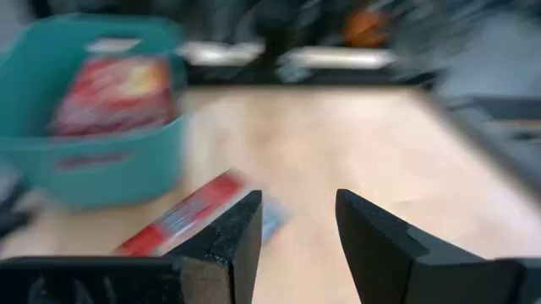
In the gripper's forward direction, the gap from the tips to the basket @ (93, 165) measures 14 centimetres.
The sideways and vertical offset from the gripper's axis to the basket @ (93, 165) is 18 centimetres left and 4 centimetres down.
